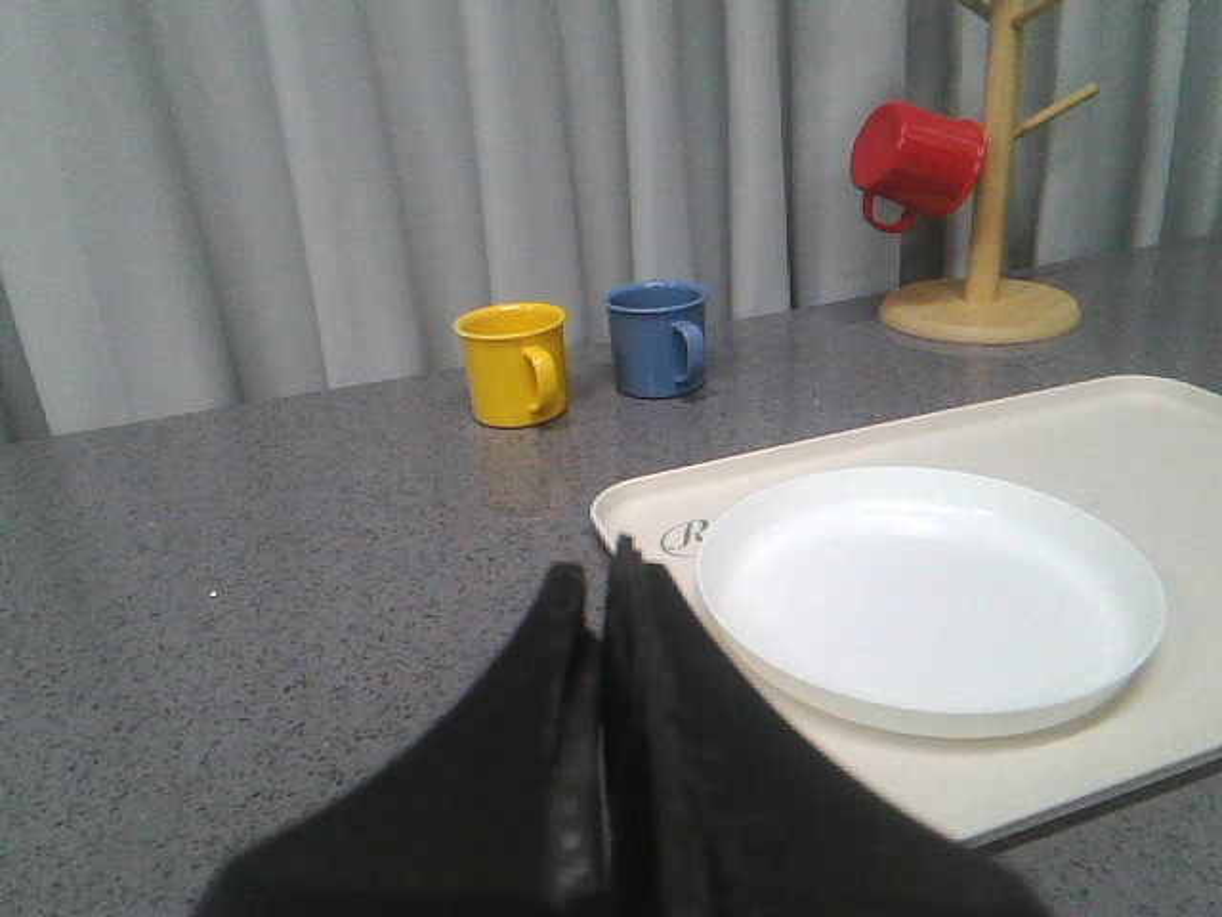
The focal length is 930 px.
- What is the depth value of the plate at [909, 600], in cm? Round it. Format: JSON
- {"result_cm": 41}
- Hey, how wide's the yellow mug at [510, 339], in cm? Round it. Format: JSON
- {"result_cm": 7}
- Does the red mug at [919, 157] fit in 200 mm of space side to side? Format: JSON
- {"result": true}
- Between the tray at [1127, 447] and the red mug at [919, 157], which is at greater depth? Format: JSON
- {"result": "red mug"}
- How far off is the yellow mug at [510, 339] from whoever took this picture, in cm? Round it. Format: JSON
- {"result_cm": 60}
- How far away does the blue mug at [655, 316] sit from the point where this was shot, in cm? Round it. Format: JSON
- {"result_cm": 63}
